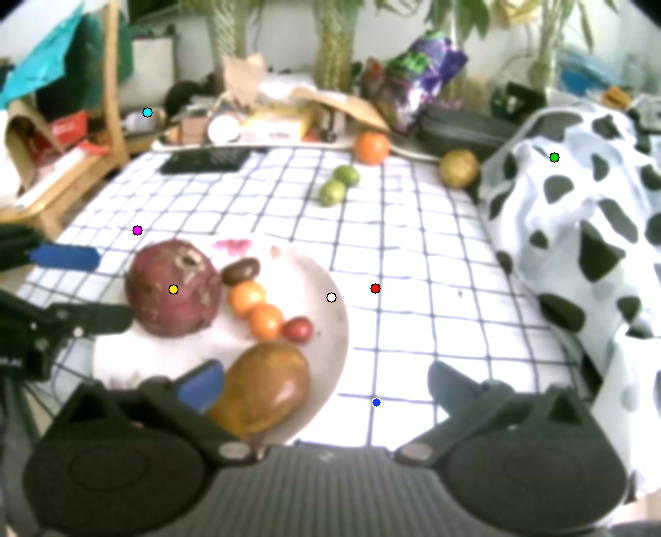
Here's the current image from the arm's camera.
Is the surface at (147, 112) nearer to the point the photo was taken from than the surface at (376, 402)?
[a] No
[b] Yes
a
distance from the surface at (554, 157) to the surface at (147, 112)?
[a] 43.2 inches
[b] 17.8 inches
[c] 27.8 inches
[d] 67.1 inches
a
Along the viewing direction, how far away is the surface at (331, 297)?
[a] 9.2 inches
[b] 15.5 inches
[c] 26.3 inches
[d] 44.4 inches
a
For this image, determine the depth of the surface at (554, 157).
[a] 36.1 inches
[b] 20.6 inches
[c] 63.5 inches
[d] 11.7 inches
d
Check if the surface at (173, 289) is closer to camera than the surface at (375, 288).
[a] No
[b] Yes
b
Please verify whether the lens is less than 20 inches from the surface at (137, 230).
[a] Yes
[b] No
a
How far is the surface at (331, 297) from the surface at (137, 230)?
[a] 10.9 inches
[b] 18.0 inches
a
